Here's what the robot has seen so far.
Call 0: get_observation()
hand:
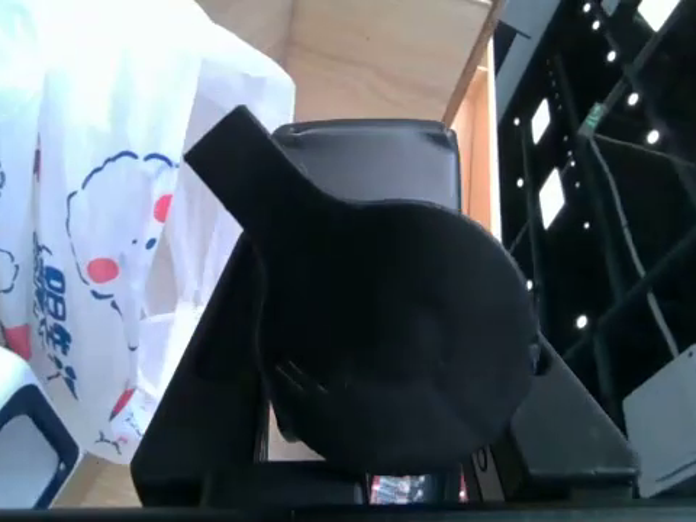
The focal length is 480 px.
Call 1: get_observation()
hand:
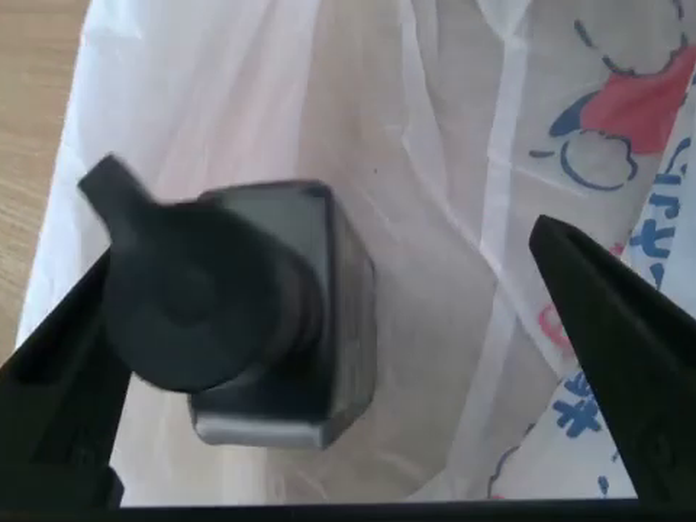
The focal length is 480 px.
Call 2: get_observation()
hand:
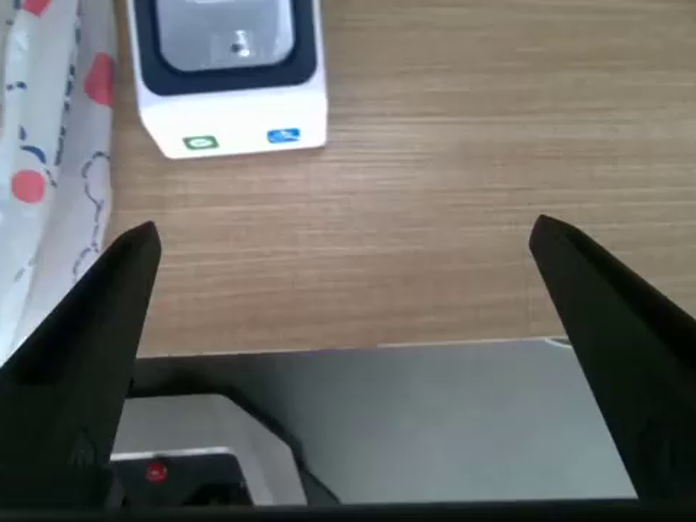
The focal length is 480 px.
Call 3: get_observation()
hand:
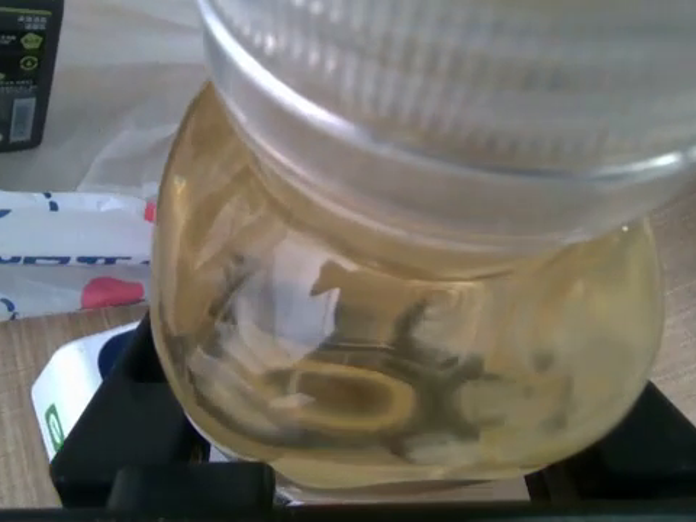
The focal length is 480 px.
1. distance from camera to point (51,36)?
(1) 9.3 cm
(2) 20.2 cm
2
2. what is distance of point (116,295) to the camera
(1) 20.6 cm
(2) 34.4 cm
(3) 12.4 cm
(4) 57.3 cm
1
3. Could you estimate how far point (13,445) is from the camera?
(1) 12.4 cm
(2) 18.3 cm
2
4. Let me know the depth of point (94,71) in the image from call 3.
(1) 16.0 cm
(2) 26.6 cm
2
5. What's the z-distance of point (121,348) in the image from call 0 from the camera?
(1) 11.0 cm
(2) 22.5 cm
2
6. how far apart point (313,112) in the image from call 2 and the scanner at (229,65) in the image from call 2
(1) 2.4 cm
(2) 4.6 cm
2
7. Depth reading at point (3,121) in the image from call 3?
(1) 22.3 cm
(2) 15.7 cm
1
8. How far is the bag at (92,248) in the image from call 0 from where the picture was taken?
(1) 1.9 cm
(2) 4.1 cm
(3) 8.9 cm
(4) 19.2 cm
4
